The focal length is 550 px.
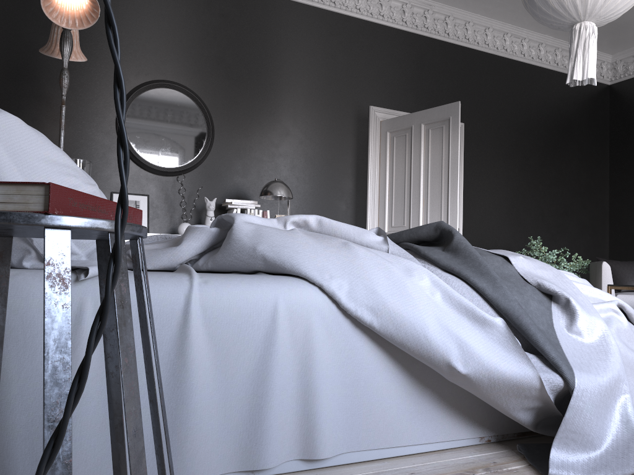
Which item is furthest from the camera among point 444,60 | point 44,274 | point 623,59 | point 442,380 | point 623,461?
point 623,59

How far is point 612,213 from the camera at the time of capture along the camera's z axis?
319 inches

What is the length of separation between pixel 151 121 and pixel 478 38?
4.32 m

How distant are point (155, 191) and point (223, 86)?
1291 mm

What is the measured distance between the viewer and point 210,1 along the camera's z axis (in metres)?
5.52

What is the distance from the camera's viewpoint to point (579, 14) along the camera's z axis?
11.3 feet

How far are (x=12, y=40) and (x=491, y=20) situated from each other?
5507 mm

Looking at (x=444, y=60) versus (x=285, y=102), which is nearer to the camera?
(x=285, y=102)

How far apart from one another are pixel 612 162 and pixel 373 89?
416 centimetres

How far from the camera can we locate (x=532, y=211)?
7441 mm

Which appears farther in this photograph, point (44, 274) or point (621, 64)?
point (621, 64)

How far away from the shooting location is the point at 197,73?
17.9 ft

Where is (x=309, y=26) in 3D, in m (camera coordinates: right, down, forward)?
(-0.08, -2.43, 6.01)

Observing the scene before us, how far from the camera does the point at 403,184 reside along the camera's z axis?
6.10 m

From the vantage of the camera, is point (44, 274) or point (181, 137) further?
point (181, 137)

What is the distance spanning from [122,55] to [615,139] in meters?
6.90

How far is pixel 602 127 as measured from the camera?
320 inches

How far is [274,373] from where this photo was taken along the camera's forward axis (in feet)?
5.19

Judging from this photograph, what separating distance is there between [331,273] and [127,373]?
0.94 metres

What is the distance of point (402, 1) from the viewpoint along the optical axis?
647cm

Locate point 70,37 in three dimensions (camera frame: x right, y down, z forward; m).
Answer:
(-1.60, -1.37, 3.57)

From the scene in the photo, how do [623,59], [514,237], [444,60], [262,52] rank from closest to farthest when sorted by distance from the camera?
1. [262,52]
2. [444,60]
3. [514,237]
4. [623,59]

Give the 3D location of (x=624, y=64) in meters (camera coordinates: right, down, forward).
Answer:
(4.46, -2.68, 7.96)
